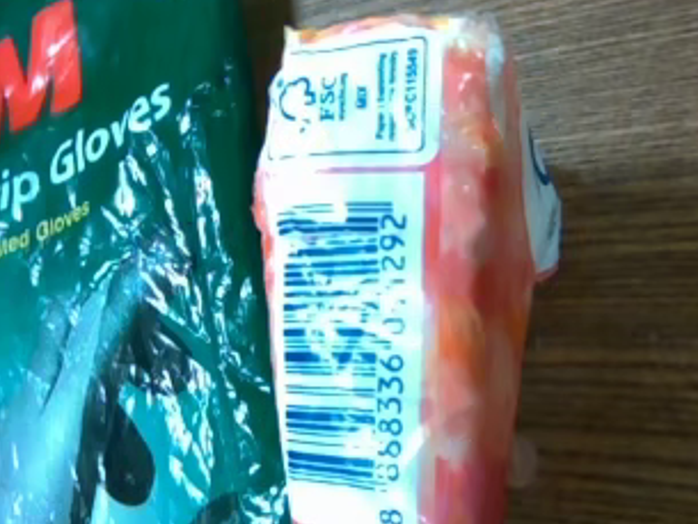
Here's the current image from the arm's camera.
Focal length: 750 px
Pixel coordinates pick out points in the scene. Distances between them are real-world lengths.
I want to know how far the spot at pixel column 605, row 298 is from the spot at pixel column 346, row 99. Answer in a sentence.
Answer:
The actual distance between the spot at pixel column 605, row 298 and the spot at pixel column 346, row 99 is close to 59 millimeters.
What's the range from the camera to the spot at pixel column 422, row 186? Answer in a sentence.
Answer:
The spot at pixel column 422, row 186 is at a depth of 64 millimeters.
How much distance separates the camera from the spot at pixel column 470, row 321? Answer in a sentence.
Answer:
From the lens, the spot at pixel column 470, row 321 is about 63 millimeters away.
Compute the depth of the spot at pixel column 346, row 99 in camera coordinates. Answer in a sentence.
Answer:
The distance from the camera to the spot at pixel column 346, row 99 is 67 millimeters.
How far into the scene is the spot at pixel column 58, row 522, counting from the camera? Answer in a sentence.
Answer:
The spot at pixel column 58, row 522 sits 142 millimeters from the camera.
